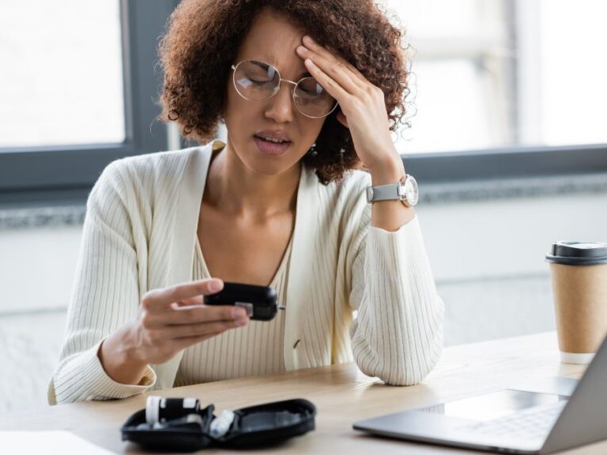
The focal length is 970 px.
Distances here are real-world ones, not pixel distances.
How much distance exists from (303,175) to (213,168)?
0.16 meters

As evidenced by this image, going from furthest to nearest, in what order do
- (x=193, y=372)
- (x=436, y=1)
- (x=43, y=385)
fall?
(x=436, y=1), (x=43, y=385), (x=193, y=372)

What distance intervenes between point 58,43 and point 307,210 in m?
1.09

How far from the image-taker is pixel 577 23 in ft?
9.68

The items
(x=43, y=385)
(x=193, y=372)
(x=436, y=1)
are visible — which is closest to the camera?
(x=193, y=372)

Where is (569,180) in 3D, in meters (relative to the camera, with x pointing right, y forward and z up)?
(0.77, 2.77, 0.14)

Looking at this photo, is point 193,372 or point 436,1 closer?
point 193,372

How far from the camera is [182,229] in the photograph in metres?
1.61

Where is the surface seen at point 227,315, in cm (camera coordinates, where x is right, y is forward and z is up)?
(-9, 110, -10)

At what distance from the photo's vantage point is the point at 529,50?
2.92 meters

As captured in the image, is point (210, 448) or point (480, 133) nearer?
point (210, 448)

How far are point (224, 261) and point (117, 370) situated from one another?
1.36 feet

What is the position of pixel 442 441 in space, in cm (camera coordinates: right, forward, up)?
(15, 103, -23)

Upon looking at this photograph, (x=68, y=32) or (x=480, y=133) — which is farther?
(x=480, y=133)

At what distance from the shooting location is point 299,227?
1664 mm

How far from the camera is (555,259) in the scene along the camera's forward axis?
57.4 inches

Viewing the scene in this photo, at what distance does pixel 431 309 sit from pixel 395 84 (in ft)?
1.34

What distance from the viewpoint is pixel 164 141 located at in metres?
2.50

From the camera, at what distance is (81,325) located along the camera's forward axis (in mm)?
1461

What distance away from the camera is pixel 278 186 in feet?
5.61

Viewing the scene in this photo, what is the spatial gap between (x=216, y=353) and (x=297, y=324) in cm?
14

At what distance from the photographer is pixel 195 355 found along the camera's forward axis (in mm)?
1619

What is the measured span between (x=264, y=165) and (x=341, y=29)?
0.83 feet
